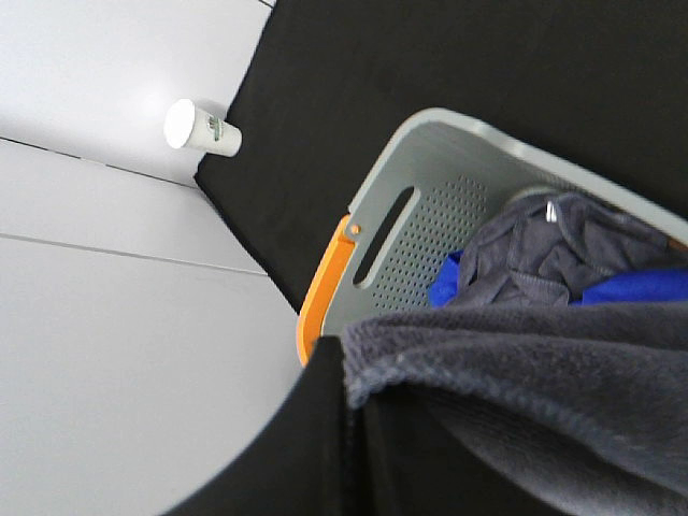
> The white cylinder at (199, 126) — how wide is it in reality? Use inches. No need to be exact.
about 3 in
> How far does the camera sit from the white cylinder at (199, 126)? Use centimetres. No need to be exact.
about 97 cm
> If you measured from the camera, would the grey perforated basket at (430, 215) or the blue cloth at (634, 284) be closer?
the blue cloth
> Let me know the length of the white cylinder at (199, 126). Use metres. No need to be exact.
about 0.14 m
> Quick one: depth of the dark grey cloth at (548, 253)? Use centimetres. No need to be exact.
about 47 cm
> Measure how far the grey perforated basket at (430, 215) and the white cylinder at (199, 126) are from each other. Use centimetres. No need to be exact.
about 60 cm
